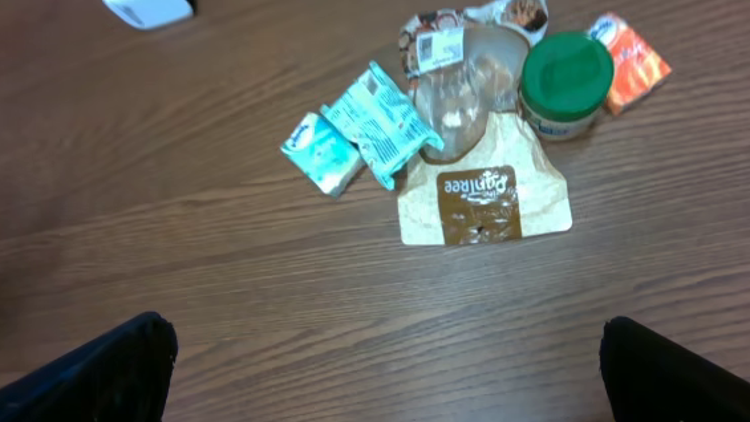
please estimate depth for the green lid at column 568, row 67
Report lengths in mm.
321 mm
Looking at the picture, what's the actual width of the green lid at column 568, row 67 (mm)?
64 mm
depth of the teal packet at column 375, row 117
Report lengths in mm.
419 mm
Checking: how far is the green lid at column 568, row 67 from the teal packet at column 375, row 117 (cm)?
18.0 cm
